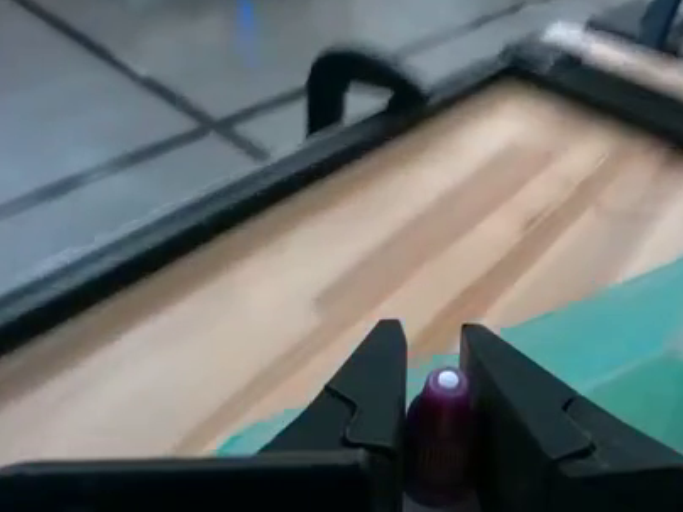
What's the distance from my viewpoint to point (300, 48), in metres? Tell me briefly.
The distance from the camera to point (300, 48) is 2.711 m.
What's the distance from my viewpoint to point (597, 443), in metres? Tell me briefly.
The distance from the camera to point (597, 443) is 0.060 m.
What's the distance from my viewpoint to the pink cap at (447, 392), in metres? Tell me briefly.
The distance from the camera to the pink cap at (447, 392) is 0.086 m.
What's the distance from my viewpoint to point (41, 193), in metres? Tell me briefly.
The distance from the camera to point (41, 193) is 1.740 m.
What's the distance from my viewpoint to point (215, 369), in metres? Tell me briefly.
The distance from the camera to point (215, 369) is 0.256 m.
